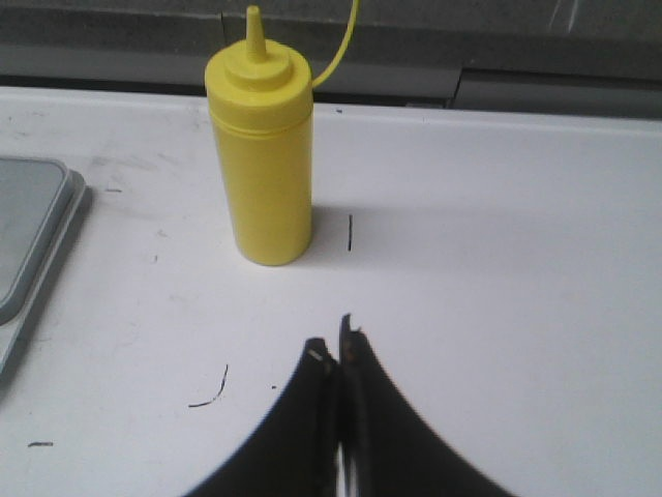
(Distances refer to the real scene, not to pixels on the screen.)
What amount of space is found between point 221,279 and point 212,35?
221 mm

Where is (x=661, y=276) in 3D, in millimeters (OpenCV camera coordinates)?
(264, 32, 407)

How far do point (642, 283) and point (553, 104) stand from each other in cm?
20.6

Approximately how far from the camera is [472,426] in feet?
1.092

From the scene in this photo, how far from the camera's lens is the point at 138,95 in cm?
51.4

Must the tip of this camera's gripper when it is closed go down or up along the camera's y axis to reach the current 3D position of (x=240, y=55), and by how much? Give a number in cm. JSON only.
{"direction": "up", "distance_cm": 13.0}

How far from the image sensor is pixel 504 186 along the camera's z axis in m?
0.460

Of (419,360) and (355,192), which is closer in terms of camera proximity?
(419,360)

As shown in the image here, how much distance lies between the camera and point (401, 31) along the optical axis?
445mm

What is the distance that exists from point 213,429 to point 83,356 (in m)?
0.107

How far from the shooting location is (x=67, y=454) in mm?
316

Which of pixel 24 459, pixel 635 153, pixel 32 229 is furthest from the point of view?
pixel 635 153

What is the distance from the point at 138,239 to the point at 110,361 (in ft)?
0.339

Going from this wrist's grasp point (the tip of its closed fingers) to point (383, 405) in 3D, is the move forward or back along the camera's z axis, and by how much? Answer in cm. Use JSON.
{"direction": "back", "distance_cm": 3.5}

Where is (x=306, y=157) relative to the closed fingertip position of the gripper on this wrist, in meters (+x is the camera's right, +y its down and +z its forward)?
(-0.016, -0.082, 0.206)

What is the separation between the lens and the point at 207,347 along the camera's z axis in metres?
0.360

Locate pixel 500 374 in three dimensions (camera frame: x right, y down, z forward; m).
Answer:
(0.119, 0.095, 0.355)

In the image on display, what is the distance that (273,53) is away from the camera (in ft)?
0.922

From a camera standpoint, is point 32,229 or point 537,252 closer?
point 32,229

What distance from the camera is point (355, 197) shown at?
44.8 cm

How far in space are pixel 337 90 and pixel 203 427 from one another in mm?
343

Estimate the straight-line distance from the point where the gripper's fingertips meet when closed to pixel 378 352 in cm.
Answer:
25.2

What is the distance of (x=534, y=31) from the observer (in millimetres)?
443

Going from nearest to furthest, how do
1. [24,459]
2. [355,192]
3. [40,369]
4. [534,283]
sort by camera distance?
[24,459]
[40,369]
[534,283]
[355,192]

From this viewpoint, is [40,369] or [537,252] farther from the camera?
[537,252]

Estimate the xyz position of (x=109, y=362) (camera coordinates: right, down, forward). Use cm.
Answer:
(-14.9, 8.6, 35.1)

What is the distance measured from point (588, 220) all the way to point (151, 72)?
1.403ft
